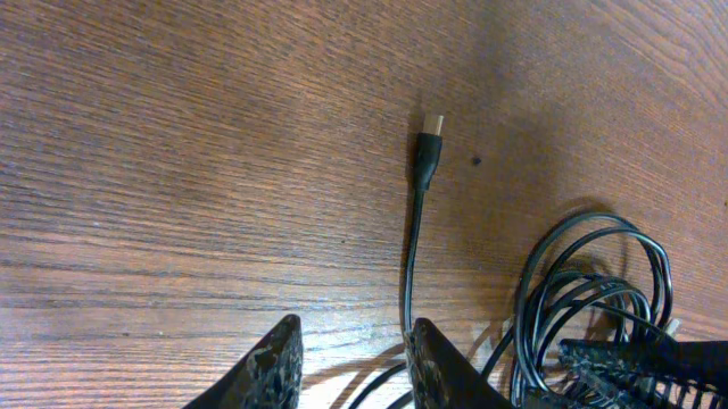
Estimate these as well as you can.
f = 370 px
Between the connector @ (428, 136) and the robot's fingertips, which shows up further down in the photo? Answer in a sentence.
In the photo, the robot's fingertips appear further down.
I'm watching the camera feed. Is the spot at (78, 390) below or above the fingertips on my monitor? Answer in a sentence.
The spot at (78, 390) appears below the fingertips in the 2D image.
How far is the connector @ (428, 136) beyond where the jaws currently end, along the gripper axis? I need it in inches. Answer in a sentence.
Measured along the approach axis, the fingertips are short of the connector @ (428, 136) by 2.8 inches.
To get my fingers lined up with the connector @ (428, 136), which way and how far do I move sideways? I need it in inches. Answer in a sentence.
Lining my fingers up with the connector @ (428, 136) takes a sideways move of 1.0 inches right.
